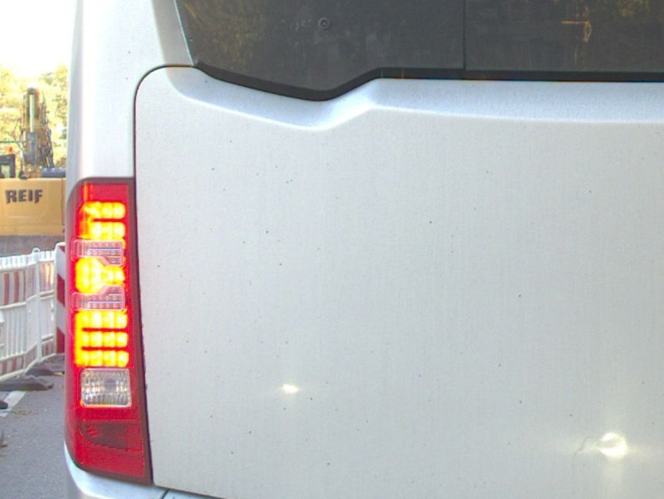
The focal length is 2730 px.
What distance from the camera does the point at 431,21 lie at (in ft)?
19.9

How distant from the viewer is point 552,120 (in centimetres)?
605

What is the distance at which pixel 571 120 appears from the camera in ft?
19.8

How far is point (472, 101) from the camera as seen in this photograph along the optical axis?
6085 millimetres

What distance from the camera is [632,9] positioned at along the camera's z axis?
6034 millimetres

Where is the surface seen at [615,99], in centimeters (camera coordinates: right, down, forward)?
(63, -33, 607)

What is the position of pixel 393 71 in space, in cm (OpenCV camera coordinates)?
(14, -39, 607)

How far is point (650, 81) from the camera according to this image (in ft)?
19.8

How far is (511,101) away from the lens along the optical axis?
6.09 m

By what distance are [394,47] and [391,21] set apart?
71mm

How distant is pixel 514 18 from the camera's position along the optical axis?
6061mm

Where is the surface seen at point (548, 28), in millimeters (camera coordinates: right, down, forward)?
(478, -484, 6003)

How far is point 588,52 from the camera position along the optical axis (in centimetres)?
607
